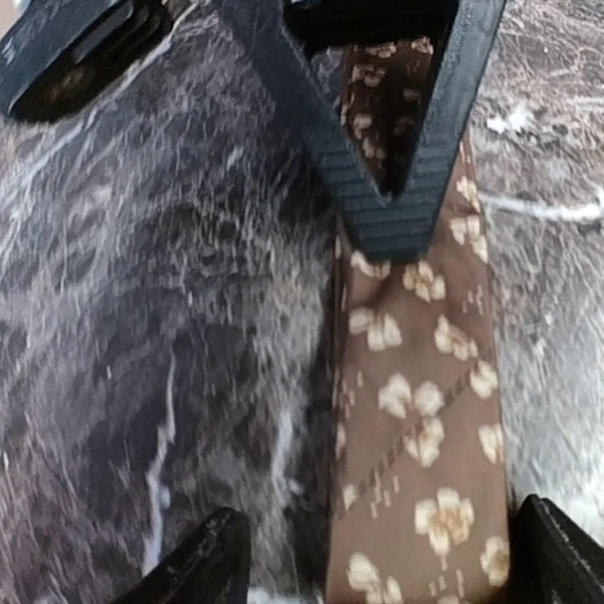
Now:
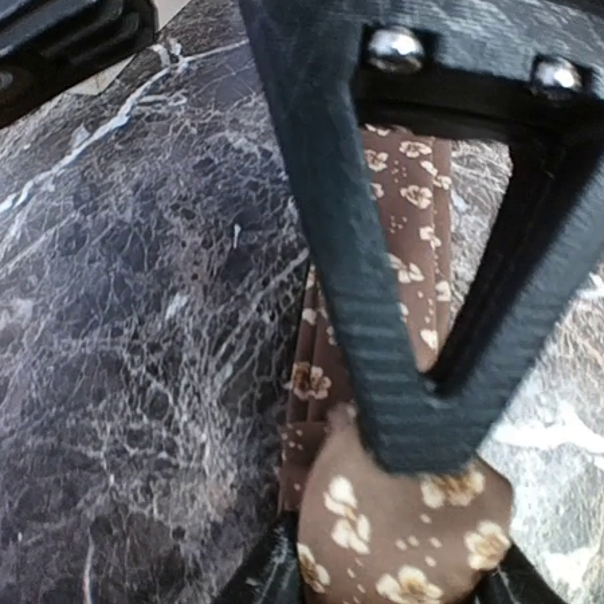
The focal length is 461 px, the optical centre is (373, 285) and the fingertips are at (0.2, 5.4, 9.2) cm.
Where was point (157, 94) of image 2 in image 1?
[192, 22]
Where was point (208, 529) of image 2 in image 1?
[278, 324]
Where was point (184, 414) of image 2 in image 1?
[250, 234]
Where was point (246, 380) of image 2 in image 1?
[301, 197]
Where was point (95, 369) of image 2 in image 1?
[171, 220]
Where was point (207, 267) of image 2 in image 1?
[257, 125]
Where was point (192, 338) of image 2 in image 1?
[251, 177]
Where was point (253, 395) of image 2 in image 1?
[307, 207]
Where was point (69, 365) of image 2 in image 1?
[147, 224]
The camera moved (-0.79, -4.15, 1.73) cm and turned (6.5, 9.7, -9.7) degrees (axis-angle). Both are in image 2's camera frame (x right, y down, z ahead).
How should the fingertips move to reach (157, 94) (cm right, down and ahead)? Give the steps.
In image 1: (192, 22)
Lens distortion: too large to triangulate
Depth by eye ≈ 16.6 cm
Right of the camera ≈ -9.0 cm
Down from the camera ≈ -7.9 cm
Offset = (right, down, depth) − fingertips = (-9.0, -7.9, 16.6) − (0.2, 5.4, 9.2) = (-9.2, -13.3, 7.4) cm
Between the fingers? no
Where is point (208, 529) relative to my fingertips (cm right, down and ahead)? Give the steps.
In image 1: (278, 324)
Lens distortion: too large to triangulate
Depth by eye ≈ 9.5 cm
Right of the camera ≈ -4.0 cm
Down from the camera ≈ 5.9 cm
Offset = (right, down, depth) − fingertips = (-4.0, 5.9, 9.5) − (0.2, 5.4, 9.2) = (-4.2, 0.5, 0.3) cm
Between the fingers? maybe
